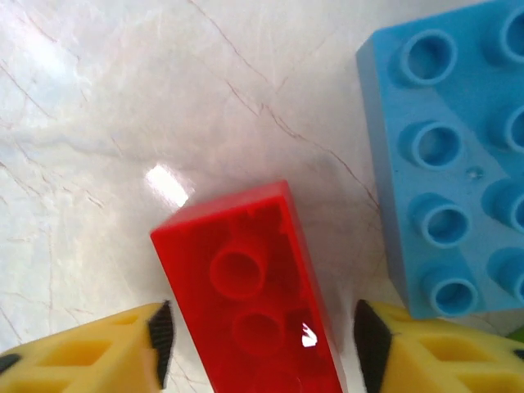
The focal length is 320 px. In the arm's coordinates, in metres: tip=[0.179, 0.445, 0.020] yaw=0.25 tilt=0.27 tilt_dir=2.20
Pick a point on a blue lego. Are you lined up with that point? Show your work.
Blue lego: pixel (446, 164)
Spot straight below the gripper: (263, 318)
Error right in the picture ≈ 0.038 m
Error up in the picture ≈ 0.047 m
Picture right, in the arm's axes = (cos(yaw), sin(yaw)) = (cos(0.25), sin(0.25)) = (0.969, 0.247)
Picture up, in the arm's axes = (-sin(yaw), cos(yaw)) = (-0.247, 0.969)
Move = error right · picture right + error up · picture up = 0.038 · (0.969, 0.247) + 0.047 · (-0.247, 0.969) = (0.025, 0.055) m
New position = tip + move = (0.179, 0.445) + (0.025, 0.055) = (0.204, 0.500) m
Distance to move = √(0.025² + 0.055²) = 0.060 m
Lined up (within 0.02 m)? 0.060 ≥ 0.02, so no
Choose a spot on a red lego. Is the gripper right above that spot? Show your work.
Red lego: pixel (254, 303)
Spot straight below the gripper: (263, 318)
Error right in the picture ≈ -0.001 m
Error up in the picture ≈ 0.014 m
Picture right, in the arm's axes = (cos(yaw), sin(yaw)) = (cos(0.25), sin(0.25)) = (0.969, 0.247)
Picture up, in the arm's axes = (-sin(yaw), cos(yaw)) = (-0.247, 0.969)
Move = error right · picture right + error up · picture up = -0.001 · (0.969, 0.247) + 0.014 · (-0.247, 0.969) = (-0.004, 0.013) m
New position = tip + move = (0.179, 0.445) + (-0.004, 0.013) = (0.175, 0.458) m
Distance to move = √((-0.004)² + 0.013²) = 0.014 m
Lined up (within 0.02 m)? 0.014 < 0.02, so yes
